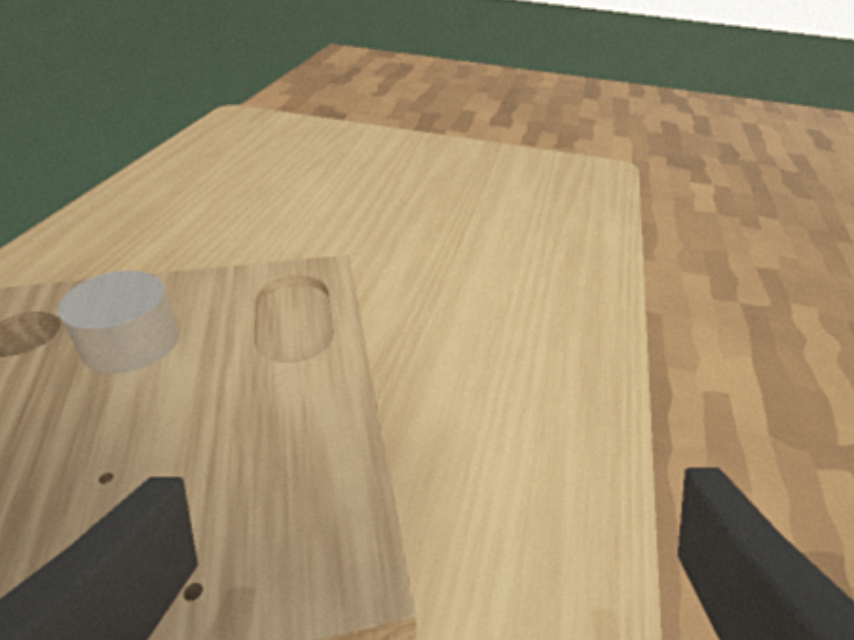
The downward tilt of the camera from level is 40°.
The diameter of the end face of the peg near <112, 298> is 0.037 meters.
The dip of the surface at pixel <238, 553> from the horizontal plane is 0°.
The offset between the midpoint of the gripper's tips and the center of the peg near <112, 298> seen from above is 0.178 meters.
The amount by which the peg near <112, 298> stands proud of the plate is 0.024 meters.
